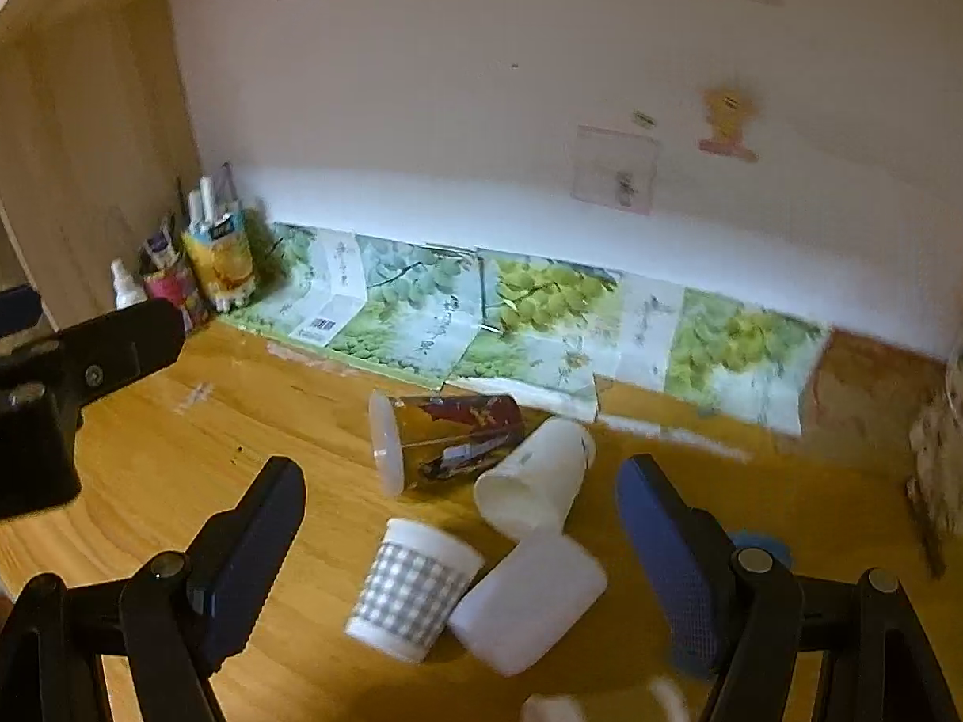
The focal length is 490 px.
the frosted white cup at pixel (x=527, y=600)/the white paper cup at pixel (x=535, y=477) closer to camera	the frosted white cup
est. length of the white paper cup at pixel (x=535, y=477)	101 mm
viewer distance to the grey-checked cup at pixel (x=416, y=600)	264 mm
